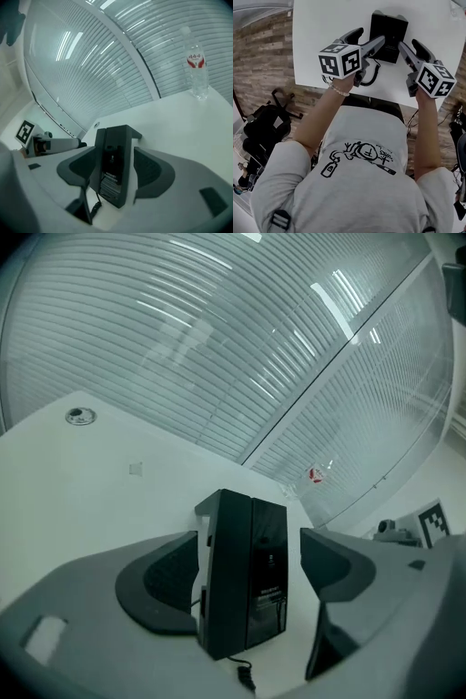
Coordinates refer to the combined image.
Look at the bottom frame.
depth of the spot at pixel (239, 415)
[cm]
38.3cm

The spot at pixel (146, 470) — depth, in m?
0.233m

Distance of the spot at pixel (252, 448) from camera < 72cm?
yes

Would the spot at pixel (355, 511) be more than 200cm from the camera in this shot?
no

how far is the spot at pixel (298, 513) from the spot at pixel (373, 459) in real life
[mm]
657mm

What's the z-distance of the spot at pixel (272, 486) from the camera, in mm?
472mm

